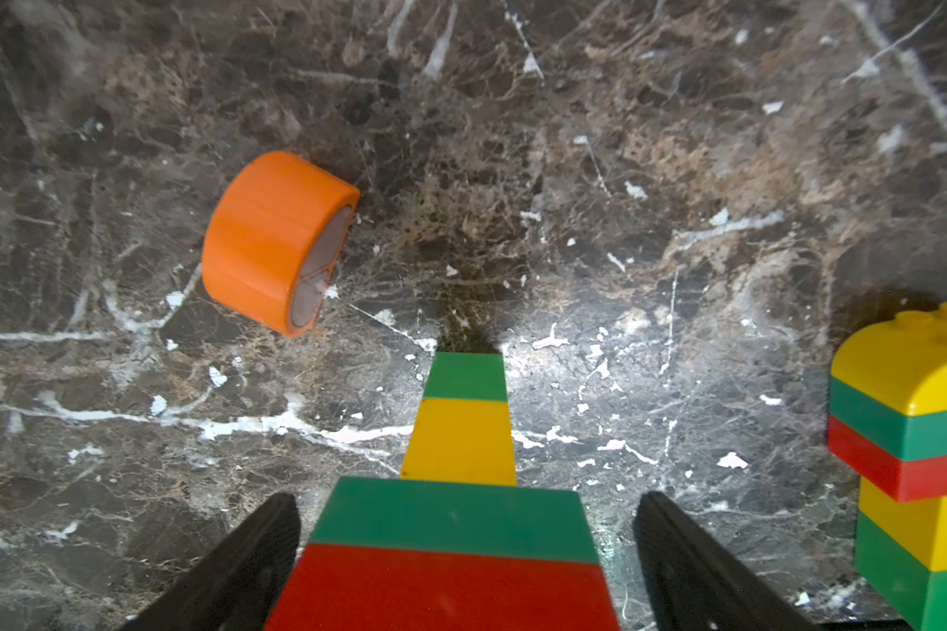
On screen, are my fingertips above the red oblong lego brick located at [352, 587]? Yes.
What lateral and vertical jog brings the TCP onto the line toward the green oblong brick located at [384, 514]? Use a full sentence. To center the green oblong brick located at [384, 514] on the tool axis, the gripper moves 0.7 in to the left and 0.5 in up.
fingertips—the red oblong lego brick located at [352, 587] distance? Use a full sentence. The separation between the fingertips and the red oblong lego brick located at [352, 587] measures 1.4 in.
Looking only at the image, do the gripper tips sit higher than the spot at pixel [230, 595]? Yes.
